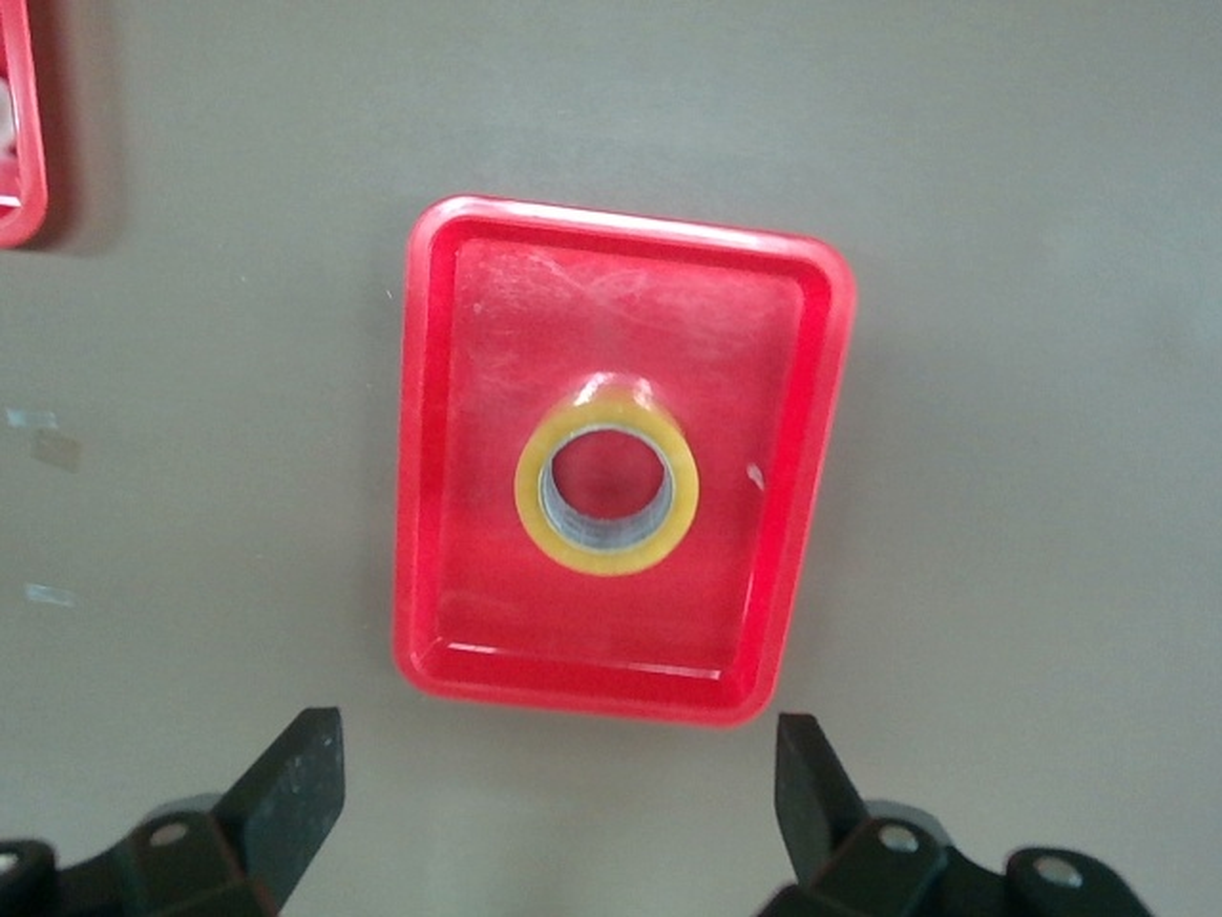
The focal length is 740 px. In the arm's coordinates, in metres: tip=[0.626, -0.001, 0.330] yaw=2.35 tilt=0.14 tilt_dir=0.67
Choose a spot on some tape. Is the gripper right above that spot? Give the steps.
Tape: at (606, 556)
Spot straight below the gripper: (601, 421)
Error right in the image: about 0.002 m
Error up in the image: about -0.076 m
Image right, in the arm's axes = (cos(yaw), sin(yaw)) = (cos(2.35), sin(2.35)) = (-0.703, 0.711)
Image up, in the arm's axes = (-sin(yaw), cos(yaw)) = (-0.711, -0.703)
Move = error right * image right + error up * image up = 0.002 * (-0.703, 0.711) + (-0.076) * (-0.711, -0.703) = (0.053, 0.055) m
Goal = tip + move = (0.626, -0.001) + (0.053, 0.055) = (0.679, 0.054) m
Length of the move = sqrt(0.053^2 + 0.055^2) = 0.076 m
Lined up (within 0.02 m)? 0.076 >= 0.02, so no
